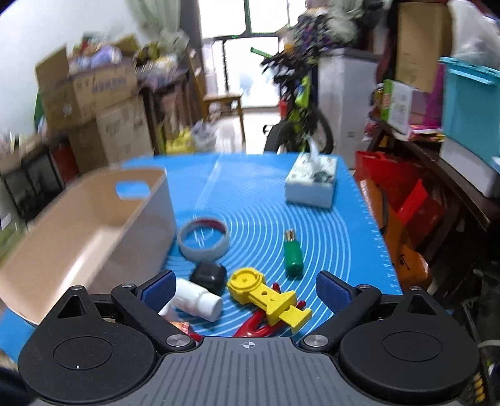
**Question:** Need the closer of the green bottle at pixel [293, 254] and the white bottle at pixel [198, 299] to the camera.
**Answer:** The white bottle

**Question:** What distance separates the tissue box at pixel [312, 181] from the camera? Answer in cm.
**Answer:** Approx. 40.0 centimeters

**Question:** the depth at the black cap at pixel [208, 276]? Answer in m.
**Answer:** Approx. 0.289 meters

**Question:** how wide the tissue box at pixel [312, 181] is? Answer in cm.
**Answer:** Approx. 8.6 centimeters

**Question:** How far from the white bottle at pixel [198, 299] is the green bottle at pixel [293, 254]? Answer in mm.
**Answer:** Approx. 137 millimeters

